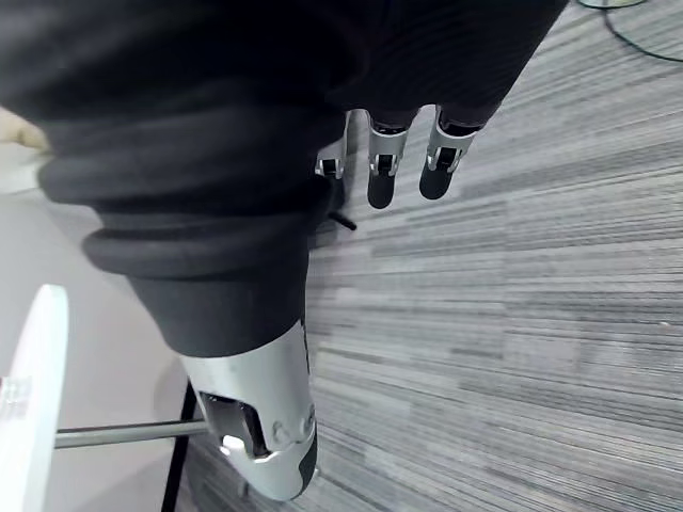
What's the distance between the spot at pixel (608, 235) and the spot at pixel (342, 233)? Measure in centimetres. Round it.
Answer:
About 59 cm.
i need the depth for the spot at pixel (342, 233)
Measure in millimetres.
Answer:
About 922 mm.
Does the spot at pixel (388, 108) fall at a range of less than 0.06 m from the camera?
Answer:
No.
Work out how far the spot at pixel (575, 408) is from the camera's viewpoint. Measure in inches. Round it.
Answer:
About 19 in.
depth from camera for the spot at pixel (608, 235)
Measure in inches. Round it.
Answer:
About 20 in.
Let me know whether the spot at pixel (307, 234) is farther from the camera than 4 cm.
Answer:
Yes.
